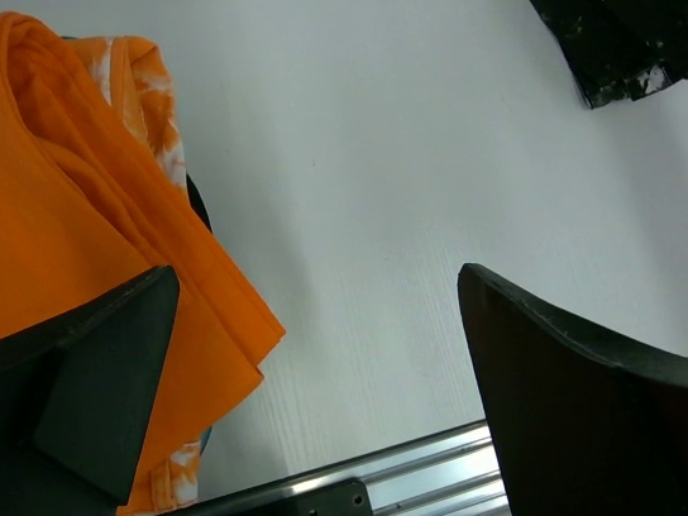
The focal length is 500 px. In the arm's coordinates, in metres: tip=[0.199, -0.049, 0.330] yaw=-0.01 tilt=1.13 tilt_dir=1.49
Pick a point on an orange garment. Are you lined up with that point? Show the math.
Orange garment: pixel (39, 213)
Going straight down, the gripper lands at: (278, 313)
Offset right in the image: about -0.134 m
Offset up in the image: about 0.049 m
Image right, in the arm's axes = (cos(yaw), sin(yaw)) = (cos(-0.01), sin(-0.01)) = (1.000, -0.010)
Image up, in the arm's axes = (-sin(yaw), cos(yaw)) = (0.010, 1.000)
Move = offset right * image right + offset up * image up = -0.134 * (1.000, -0.010) + 0.049 * (0.010, 1.000) = (-0.134, 0.050) m
Target = tip + move = (0.199, -0.049) + (-0.134, 0.050) = (0.065, 0.001) m
Length of the move = sqrt((-0.134)^2 + 0.050^2) = 0.143 m
Lined up (within 0.02 m)? 0.143 >= 0.02, so no
